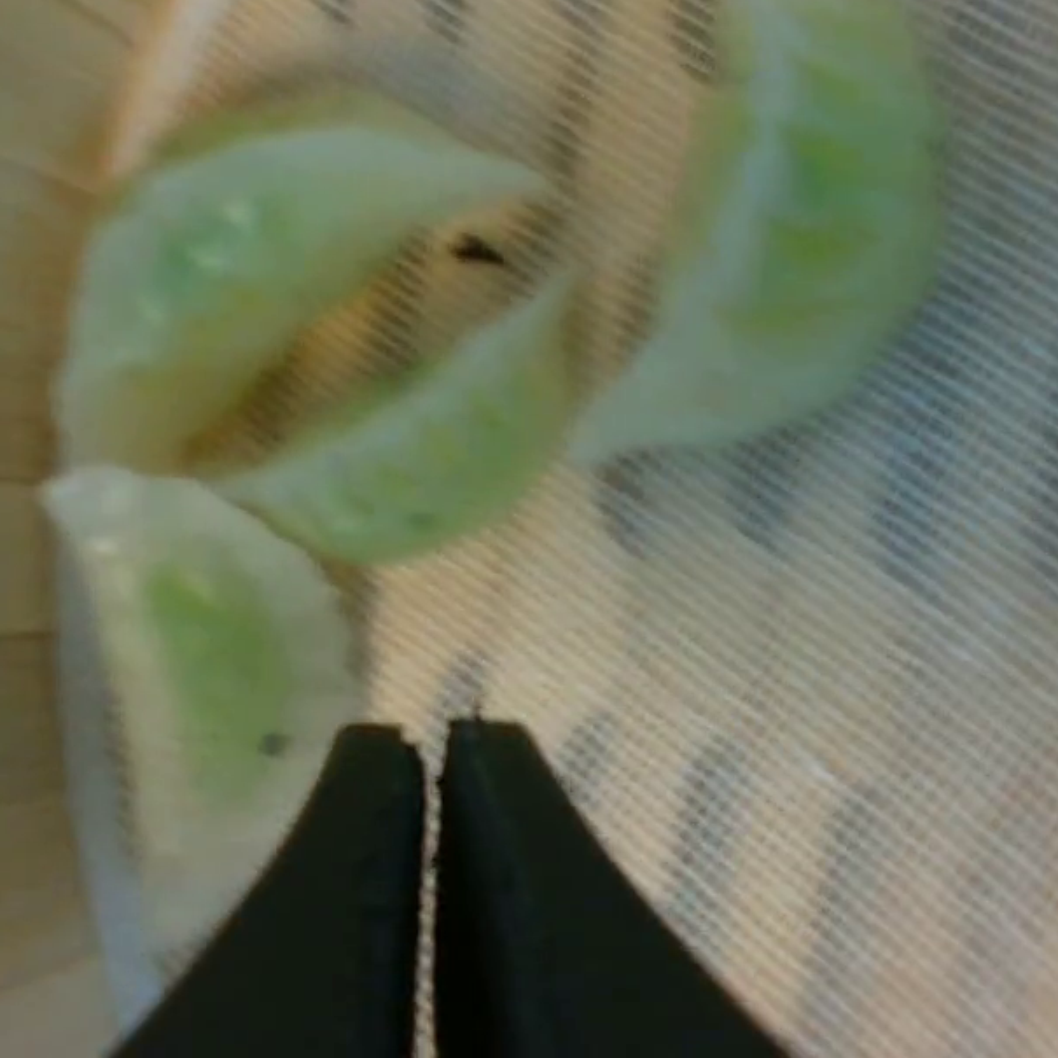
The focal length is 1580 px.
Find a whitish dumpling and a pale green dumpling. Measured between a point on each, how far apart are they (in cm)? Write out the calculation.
Whitish dumpling: pixel (221, 632), depth: about 16.5 cm
Pale green dumpling: pixel (803, 238), depth: about 14.5 cm
Difference in the image plane: about 6.8 cm
Depth difference = 16.5 - 14.5 = 2.0 cm
Distance = sqrt(difference in the image plane^2 + depth difference^2) = sqrt(6.8^2 + 2.0^2) = 7.1 cm
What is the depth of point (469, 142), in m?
0.16
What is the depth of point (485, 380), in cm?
15.8
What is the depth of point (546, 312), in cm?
15.8
